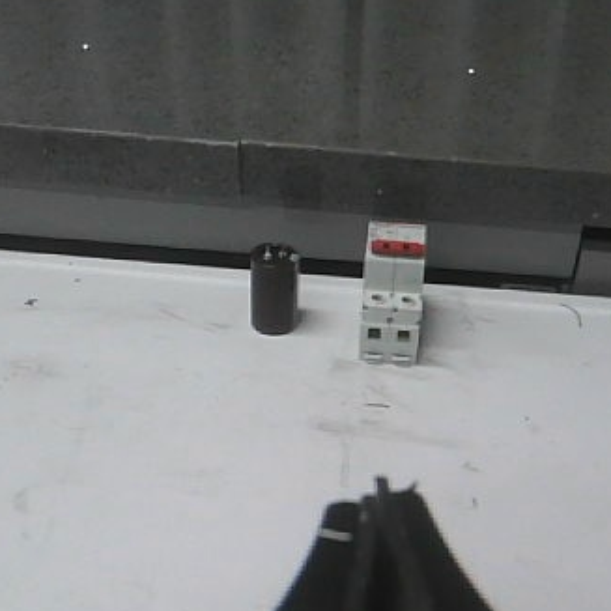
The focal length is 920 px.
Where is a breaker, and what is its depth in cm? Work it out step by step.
Location: (395, 253)
Edge pixels: (389, 360), (397, 222)
Size in the image = sqrt((397 - 389)^2 + (360 - 222)^2) = 138 px
Physical size: about 8.3 cm
Depth = focal length * physical size / size in the image = 920 * 8.3 / 138 = 55.3 cm
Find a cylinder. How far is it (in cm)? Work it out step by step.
Location: (275, 262)
Edge pixels: (275, 243), (275, 333)
Size in the image = 333 - 243 = 90 px
Physical size: about 5.7 cm
Depth = focal length * physical size / size in the image = 920 * 5.7 / 90 = 58.3 cm
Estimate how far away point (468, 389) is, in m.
0.540
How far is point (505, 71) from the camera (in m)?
0.709
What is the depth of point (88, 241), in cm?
64.0
